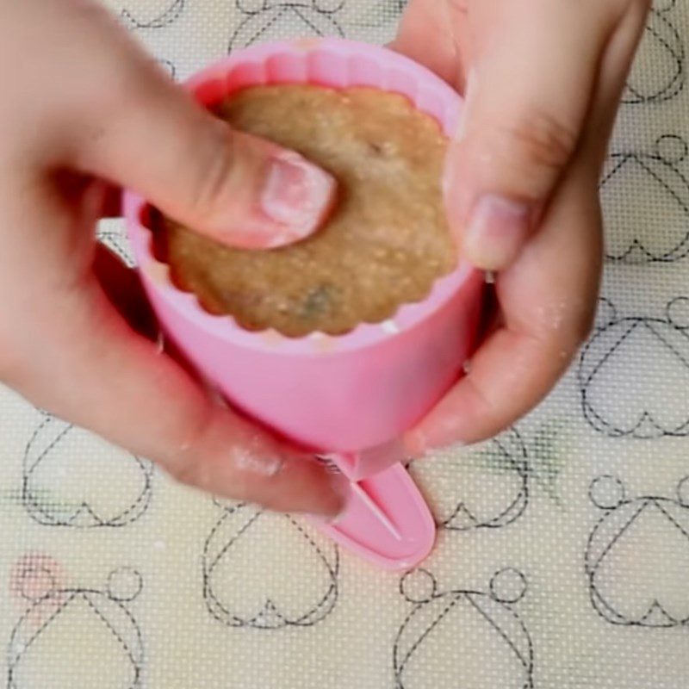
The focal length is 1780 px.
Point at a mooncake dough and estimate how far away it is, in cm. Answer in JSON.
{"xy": [359, 227], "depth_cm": 37.4}
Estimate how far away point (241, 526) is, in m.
0.47
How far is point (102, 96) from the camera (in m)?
0.36
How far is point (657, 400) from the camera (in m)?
0.48
